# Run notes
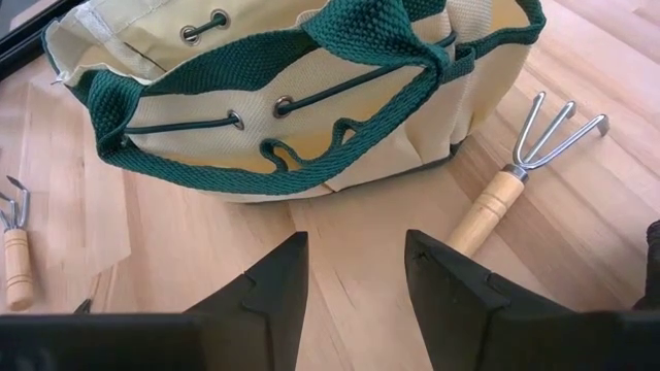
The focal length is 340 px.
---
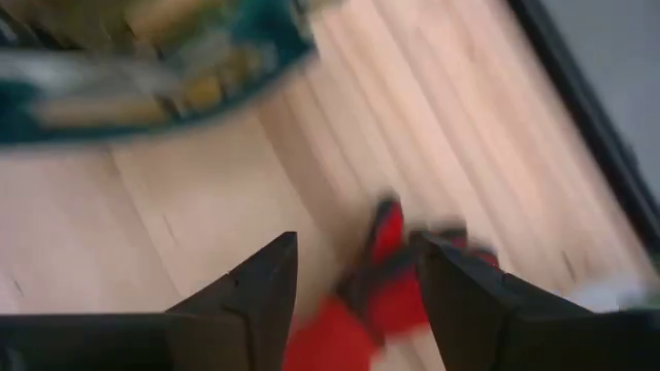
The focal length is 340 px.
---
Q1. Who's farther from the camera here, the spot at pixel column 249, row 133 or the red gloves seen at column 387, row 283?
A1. the spot at pixel column 249, row 133

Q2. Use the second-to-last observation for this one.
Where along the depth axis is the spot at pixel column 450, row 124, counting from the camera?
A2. 6.8 inches

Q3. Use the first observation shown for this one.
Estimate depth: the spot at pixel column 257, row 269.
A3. 3.0 inches

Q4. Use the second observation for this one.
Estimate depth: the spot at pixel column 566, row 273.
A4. 11.9 inches

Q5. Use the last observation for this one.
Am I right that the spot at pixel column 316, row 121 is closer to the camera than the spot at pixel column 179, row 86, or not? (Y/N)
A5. N

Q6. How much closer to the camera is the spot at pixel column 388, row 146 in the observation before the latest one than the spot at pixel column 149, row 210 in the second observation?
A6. 2.5 inches

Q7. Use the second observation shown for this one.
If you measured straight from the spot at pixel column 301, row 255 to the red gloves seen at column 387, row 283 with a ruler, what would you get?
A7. 2.9 inches

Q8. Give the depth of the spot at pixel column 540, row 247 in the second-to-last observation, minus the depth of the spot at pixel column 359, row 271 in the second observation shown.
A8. -1.5 inches

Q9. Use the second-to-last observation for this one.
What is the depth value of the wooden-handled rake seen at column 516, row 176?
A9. 7.4 inches

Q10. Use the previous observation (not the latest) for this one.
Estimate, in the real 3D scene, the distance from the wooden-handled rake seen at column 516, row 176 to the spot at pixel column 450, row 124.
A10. 2.1 inches

